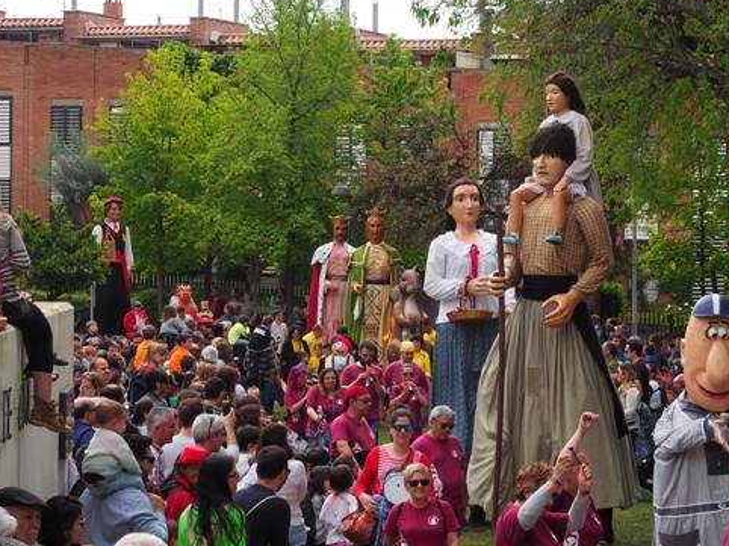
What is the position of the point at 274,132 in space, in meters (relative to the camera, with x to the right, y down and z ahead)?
(-2.49, -3.89, 52.17)

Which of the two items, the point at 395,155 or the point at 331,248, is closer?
the point at 331,248

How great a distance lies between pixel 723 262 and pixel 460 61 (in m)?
15.2

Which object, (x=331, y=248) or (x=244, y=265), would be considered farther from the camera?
(x=244, y=265)

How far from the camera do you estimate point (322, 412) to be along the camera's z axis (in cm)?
1877

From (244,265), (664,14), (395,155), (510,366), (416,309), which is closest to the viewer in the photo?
(510,366)

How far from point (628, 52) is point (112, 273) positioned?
945 centimetres

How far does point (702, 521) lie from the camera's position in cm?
1187

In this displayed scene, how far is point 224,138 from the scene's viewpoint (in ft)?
174

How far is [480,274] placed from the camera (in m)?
17.9

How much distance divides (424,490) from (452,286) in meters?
5.95

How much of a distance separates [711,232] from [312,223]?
10956mm

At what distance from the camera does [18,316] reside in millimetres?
11627

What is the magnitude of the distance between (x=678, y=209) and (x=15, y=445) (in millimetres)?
30945

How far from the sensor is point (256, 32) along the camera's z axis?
2116 inches

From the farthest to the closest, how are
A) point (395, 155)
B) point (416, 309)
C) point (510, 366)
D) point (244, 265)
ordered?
point (244, 265)
point (395, 155)
point (416, 309)
point (510, 366)

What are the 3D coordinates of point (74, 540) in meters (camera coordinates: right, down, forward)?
(-1.43, 1.32, 9.44)

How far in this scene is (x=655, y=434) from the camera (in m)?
12.3

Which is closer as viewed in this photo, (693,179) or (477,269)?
(477,269)

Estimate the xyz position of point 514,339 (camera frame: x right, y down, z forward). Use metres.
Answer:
(1.21, 0.54, 15.20)

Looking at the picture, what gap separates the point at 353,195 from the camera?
46.8m

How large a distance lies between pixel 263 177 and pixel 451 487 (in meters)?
38.9

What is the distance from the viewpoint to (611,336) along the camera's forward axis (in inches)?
1186
